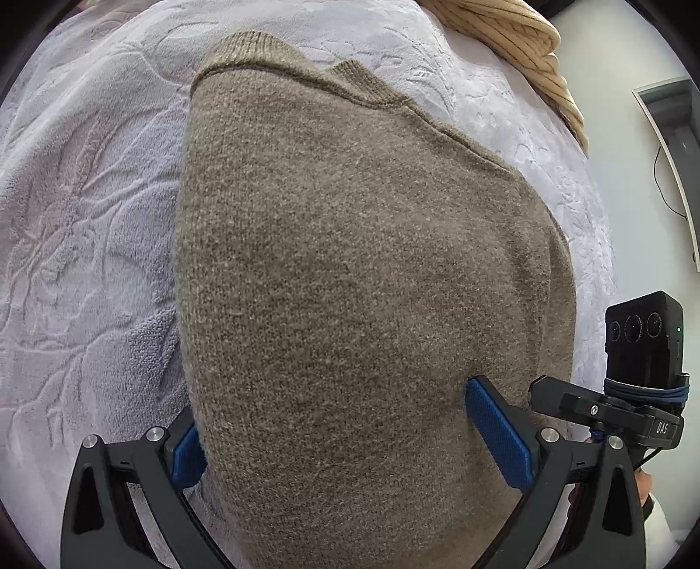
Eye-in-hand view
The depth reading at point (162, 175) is 7.7 centimeters.
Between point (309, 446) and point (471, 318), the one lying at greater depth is point (471, 318).
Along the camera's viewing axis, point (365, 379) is 7.2 centimeters out.
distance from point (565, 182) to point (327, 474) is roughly 33.6 centimeters
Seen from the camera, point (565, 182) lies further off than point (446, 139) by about 10.7 centimeters.
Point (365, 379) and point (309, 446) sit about 2.4 centimeters from each other.
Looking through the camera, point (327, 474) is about 6.5 centimeters away.
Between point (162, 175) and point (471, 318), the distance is 13.1 centimeters.
